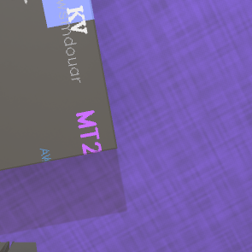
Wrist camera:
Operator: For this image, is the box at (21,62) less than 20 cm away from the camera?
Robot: yes
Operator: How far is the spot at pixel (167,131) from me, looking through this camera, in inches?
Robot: approximately 7.5 in
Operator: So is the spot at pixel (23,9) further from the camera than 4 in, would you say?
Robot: yes
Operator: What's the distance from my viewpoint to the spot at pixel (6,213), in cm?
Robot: approximately 18.7 cm
